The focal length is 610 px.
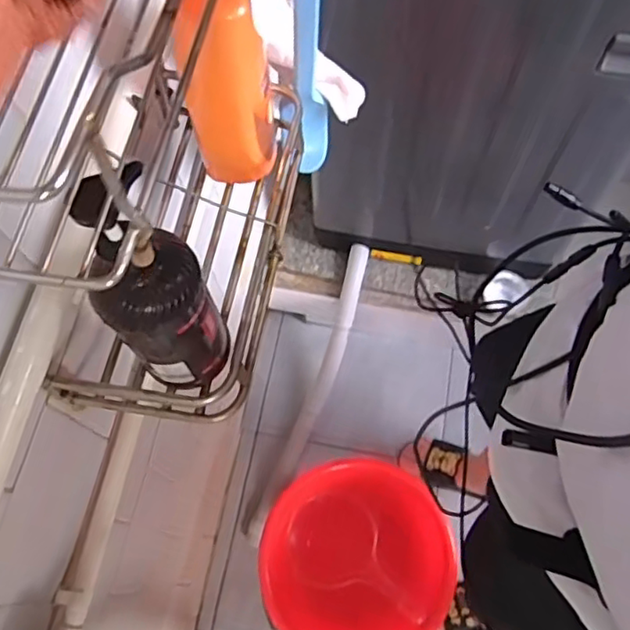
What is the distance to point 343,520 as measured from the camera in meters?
1.02

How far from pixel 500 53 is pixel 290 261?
56.3cm

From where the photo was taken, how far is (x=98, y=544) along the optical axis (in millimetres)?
571

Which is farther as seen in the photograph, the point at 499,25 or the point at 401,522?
the point at 401,522

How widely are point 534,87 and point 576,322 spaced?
63.5 centimetres

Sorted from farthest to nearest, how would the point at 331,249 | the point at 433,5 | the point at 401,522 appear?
1. the point at 331,249
2. the point at 401,522
3. the point at 433,5

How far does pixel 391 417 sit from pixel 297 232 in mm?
444

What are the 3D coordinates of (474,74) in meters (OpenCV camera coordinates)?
(0.251, -0.379, 0.962)

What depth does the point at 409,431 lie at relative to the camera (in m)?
1.29

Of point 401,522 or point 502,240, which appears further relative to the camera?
point 502,240

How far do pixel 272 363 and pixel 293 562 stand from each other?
0.46m

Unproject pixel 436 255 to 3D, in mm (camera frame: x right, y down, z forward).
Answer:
(240, -118, 1203)

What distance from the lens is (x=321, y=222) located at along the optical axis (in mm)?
1178

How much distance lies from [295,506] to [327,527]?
0.06m

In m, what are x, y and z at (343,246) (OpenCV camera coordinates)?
(0.060, -0.144, 1.282)

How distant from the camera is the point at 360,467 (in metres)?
1.01

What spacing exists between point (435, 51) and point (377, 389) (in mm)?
678

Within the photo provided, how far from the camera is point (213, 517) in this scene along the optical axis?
1224 mm

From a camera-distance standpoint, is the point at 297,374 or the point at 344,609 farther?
the point at 297,374

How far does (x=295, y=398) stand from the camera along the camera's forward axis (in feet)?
4.31

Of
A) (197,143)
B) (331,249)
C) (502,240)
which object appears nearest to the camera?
(197,143)

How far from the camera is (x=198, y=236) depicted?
55.1 centimetres

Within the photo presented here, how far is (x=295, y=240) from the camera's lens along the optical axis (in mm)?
1296
